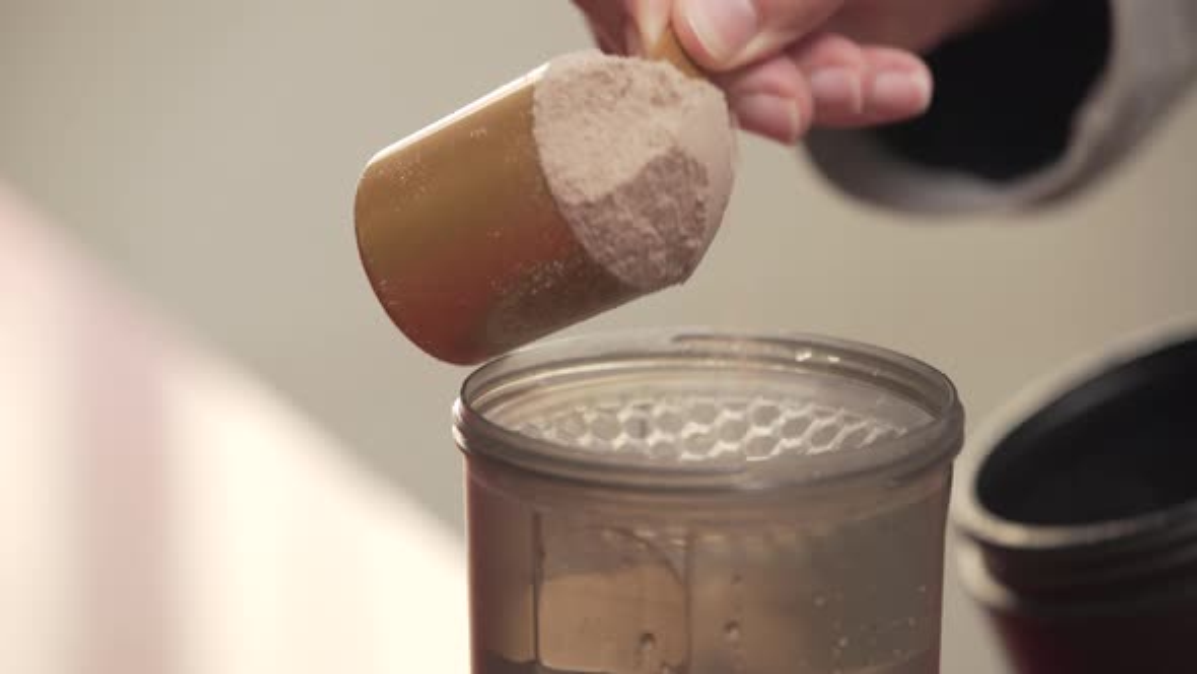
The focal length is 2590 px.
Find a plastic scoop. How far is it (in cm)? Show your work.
Position in the image: (481, 232)
Opposite edges: (433, 354), (546, 65)
Span in pixels = √((546 − 433)² + (354 − 65)²) = 310 px
Real span ≈ 5.6 cm
Depth = focal length × real span ÷ span in pixels = 2590 × 5.6 ÷ 310 = 46.8 cm
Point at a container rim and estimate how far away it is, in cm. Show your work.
Position in the image: (717, 356)
Opposite edges: (453, 409), (960, 413)
Span in pixels = √((960 − 453)² + (413 − 409)²) = 507 px
Real span ≈ 9.0 cm
Depth = focal length × real span ÷ span in pixels = 2590 × 9.0 ÷ 507 = 46.0 cm
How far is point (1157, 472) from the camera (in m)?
0.571
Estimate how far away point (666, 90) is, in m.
0.473
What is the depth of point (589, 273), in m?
0.465
